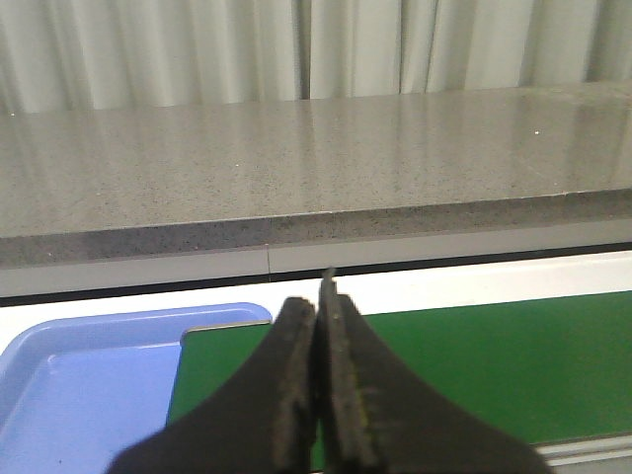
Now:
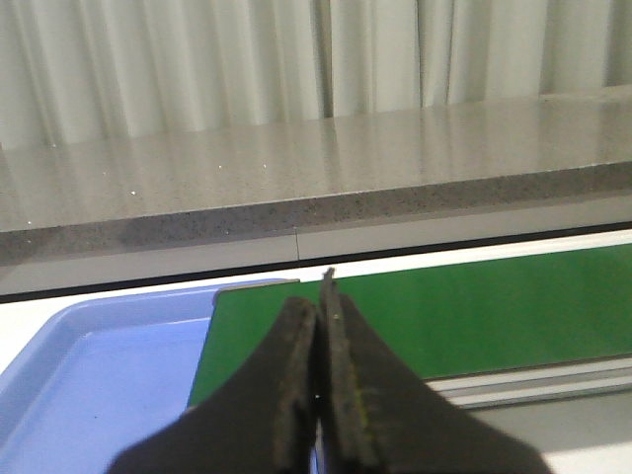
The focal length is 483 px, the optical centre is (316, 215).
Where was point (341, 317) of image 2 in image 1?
on the gripper
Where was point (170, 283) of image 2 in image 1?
[136, 294]
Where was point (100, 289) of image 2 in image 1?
[63, 298]
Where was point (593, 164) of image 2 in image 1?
[565, 192]
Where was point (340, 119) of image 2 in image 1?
[317, 104]
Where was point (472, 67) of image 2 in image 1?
[454, 55]
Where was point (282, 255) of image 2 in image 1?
[253, 268]
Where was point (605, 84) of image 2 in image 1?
[585, 79]
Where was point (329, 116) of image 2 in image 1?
[306, 97]
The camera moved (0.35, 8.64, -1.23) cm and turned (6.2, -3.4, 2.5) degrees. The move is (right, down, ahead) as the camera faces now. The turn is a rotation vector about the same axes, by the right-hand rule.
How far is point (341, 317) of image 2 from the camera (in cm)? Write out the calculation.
Same point in image 1: it moves with the camera, so can't triangulate
Depth by eye: about 10.1 cm
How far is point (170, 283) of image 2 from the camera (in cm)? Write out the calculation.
Same point in image 1: (136, 294)
Lens distortion: small
With the camera's turn undone = (136, 294) rotated by (-6.2, 3.4, -2.5) degrees = (169, 354)
Parallax in y = 354 - 283 = 71 px
Pixels from centre = 354 - 215 = 139 px
Depth = (focal length * move down - pixels from centre * move ahead) / parallax = (483 * 8.64 - 139 * (-1.23)) / 71 = (4173.12 - (-170.97)) / 71 = 4344.09 / 71 = 61.2 cm
